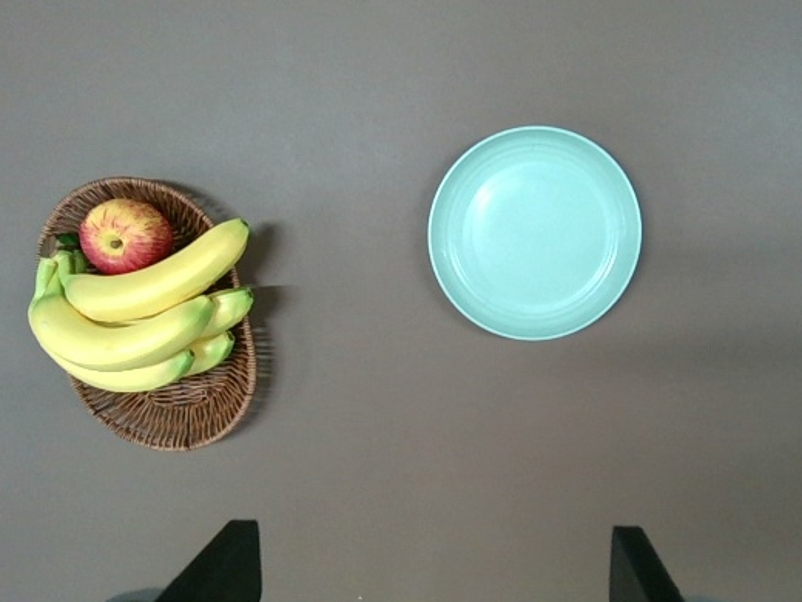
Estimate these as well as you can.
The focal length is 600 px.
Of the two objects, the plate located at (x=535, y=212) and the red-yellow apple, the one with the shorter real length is the red-yellow apple.
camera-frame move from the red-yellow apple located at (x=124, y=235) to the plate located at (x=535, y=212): 0.373 meters right, 0.028 meters up and 0.041 meters forward
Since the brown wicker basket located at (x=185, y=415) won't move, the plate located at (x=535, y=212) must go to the left in the image to meet it.
